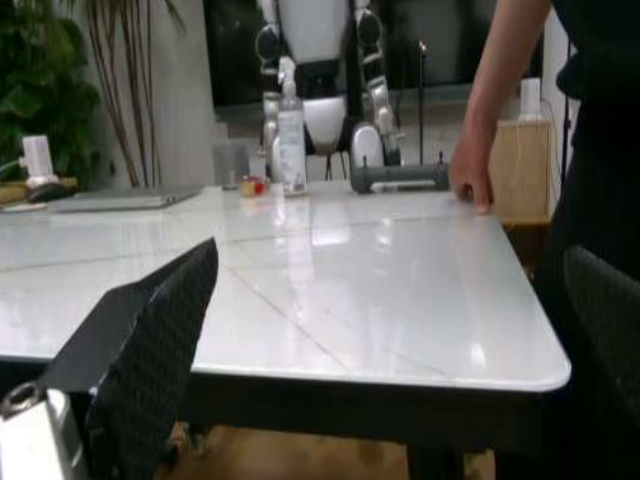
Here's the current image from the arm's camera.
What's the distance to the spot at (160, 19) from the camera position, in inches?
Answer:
110.7 inches.
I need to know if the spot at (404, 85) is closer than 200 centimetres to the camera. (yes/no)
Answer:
No.
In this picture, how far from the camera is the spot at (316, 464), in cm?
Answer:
144.4 centimetres.
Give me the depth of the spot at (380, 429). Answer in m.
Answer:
0.282 metres.
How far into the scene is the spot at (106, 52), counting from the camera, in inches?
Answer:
108.7 inches.
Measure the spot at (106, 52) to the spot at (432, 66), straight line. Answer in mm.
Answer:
2089 millimetres.
